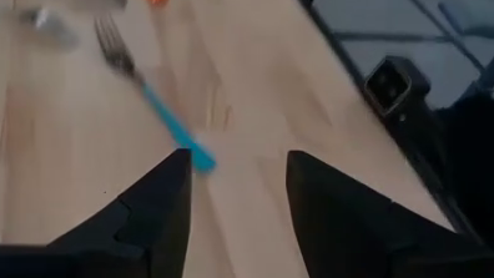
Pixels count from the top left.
What is the Euclidean distance from the gripper fingertips to the fork seen at (110, 40) (inches)? Return JSON.
Answer:
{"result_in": 12.0}
